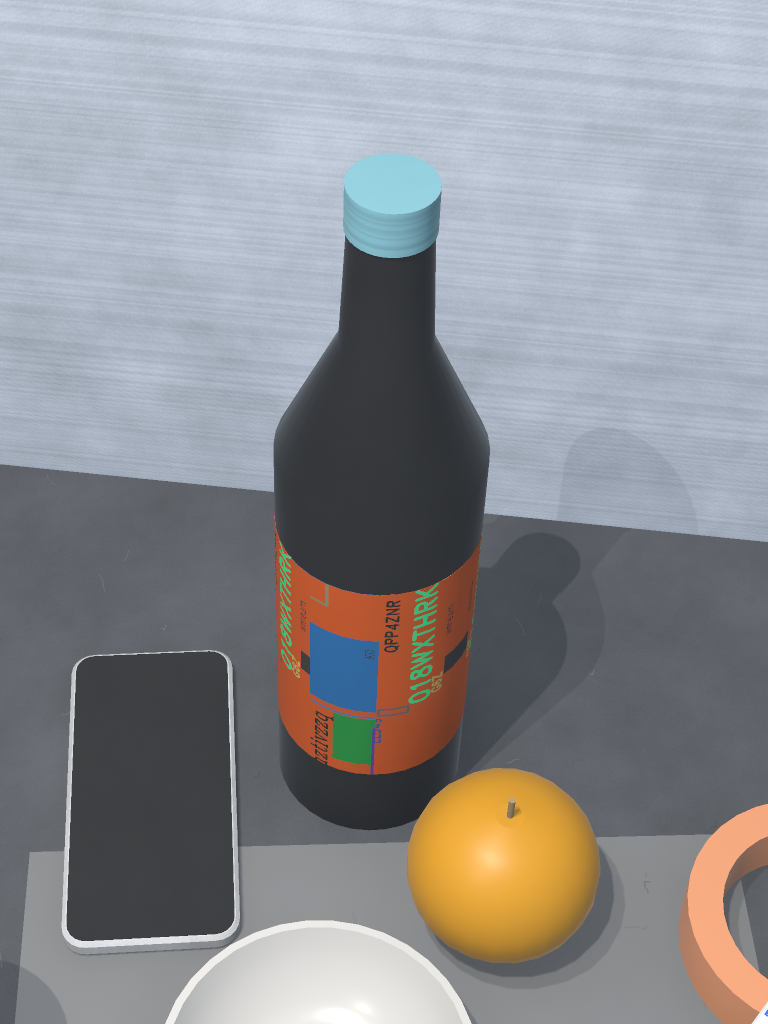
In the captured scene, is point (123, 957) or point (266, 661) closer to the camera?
point (123, 957)

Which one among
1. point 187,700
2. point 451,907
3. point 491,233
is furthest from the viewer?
point 491,233

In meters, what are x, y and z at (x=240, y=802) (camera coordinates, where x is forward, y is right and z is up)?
(0.787, -0.059, -0.120)

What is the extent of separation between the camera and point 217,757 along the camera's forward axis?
0.791m

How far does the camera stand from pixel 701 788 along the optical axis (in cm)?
79.8

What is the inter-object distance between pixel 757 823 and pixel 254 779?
206 mm

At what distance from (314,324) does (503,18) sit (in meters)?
0.194

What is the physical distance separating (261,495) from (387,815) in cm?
19.4

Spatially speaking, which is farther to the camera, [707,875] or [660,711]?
[660,711]

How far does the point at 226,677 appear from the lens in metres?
0.819

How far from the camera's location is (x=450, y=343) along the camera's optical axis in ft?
3.006

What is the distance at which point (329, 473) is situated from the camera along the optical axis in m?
0.639

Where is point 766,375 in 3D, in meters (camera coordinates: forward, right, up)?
(0.909, 0.182, 0.065)

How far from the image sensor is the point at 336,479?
25.14 inches

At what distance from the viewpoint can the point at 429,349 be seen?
62.3cm

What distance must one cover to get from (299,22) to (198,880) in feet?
1.160

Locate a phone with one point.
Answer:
[151, 804]

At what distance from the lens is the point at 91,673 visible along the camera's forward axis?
2.685 ft
